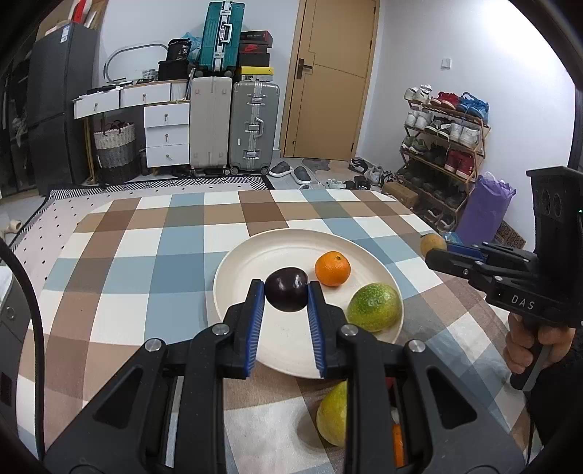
Point (378, 172) is at a depth of 188 cm.
Point (270, 139) is at a depth of 162 cm.
Point (221, 158) is at a depth of 161 cm.
Point (424, 200) is at a depth of 147 cm.
Point (344, 157) is at a depth of 250 cm.
Point (122, 323) is at a depth of 16 cm.
Point (187, 133) lies at roughly 142 cm from the camera.
